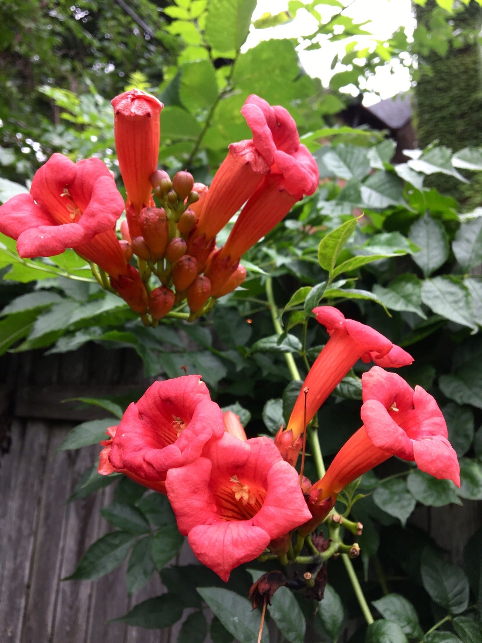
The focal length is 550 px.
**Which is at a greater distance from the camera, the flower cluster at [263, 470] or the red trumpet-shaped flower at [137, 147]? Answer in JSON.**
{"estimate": "red trumpet-shaped flower"}

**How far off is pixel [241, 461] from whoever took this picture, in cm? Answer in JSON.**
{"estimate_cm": 19.6}

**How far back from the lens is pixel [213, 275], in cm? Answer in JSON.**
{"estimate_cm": 27.4}

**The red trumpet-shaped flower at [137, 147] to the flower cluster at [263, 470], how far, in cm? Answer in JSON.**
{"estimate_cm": 15.4}

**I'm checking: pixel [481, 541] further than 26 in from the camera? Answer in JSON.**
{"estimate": false}

